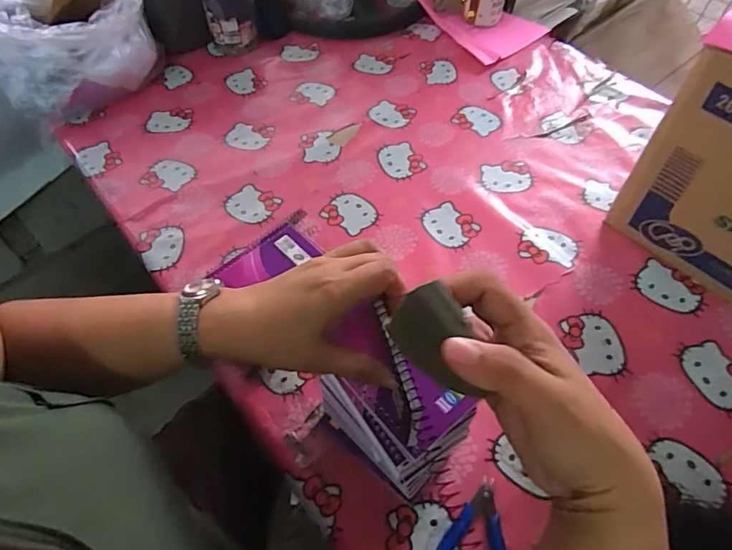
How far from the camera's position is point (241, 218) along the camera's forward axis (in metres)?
0.750

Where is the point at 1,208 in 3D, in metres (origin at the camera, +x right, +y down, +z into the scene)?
(-0.774, -0.141, 0.998)

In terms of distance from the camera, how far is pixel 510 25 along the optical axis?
1060 millimetres

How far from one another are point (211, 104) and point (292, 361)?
0.726 metres

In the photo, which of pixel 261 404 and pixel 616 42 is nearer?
pixel 261 404

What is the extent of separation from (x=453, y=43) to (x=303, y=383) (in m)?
0.784

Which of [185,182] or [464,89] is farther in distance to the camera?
[464,89]

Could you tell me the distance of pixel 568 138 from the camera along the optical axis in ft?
2.807

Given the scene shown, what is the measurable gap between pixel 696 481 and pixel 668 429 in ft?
0.176

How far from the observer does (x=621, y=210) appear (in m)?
0.722

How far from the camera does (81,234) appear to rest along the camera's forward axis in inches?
46.68

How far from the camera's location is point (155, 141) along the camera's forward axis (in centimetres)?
84.2

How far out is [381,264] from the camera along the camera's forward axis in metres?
0.334

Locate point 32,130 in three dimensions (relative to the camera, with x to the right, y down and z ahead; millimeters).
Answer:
(-686, -298, 960)

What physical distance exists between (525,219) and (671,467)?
35.6cm

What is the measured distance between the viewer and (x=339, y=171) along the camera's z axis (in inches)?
31.81

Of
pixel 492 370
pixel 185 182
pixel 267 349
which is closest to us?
pixel 492 370

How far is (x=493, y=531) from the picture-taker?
52.1 cm

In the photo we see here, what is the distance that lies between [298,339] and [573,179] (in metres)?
0.637

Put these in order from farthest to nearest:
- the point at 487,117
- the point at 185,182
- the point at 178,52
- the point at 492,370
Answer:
the point at 178,52
the point at 487,117
the point at 185,182
the point at 492,370

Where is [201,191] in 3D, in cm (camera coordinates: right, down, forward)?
(-26.7, -13.6, 77.7)

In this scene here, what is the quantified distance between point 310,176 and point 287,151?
7.3cm

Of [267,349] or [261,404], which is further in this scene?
[261,404]
